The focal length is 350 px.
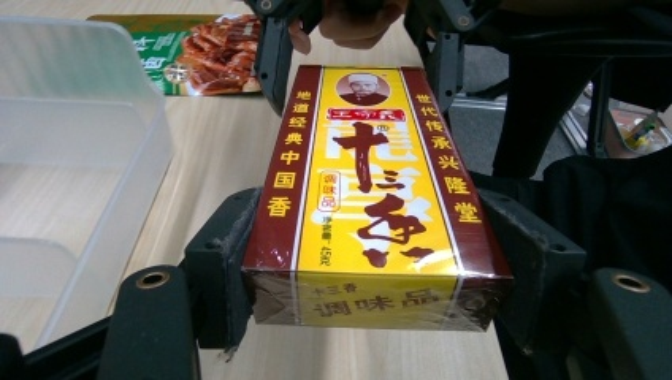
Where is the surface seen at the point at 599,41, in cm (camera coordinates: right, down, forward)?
(26.8, -15.1, 34.7)

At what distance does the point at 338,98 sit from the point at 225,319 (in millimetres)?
97

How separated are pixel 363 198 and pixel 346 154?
0.063 feet

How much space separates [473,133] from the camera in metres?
1.329

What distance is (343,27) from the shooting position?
0.631 feet

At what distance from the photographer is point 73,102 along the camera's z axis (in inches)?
8.36

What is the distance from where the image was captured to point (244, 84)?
32.6 centimetres

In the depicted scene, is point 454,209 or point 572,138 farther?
point 572,138

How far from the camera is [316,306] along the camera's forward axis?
0.078m

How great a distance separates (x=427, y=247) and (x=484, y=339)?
6.17 inches

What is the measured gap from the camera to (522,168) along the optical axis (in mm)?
506

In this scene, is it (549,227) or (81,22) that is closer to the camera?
(549,227)

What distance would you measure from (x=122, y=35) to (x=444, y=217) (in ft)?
0.785

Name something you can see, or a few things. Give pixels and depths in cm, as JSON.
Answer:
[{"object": "box", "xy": [373, 190], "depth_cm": 9.1}]

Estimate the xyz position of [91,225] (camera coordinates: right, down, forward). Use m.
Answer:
(-0.163, 0.023, 0.227)

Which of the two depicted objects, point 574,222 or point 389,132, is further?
point 574,222

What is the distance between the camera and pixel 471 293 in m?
0.075

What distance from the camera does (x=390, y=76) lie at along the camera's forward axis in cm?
16.4
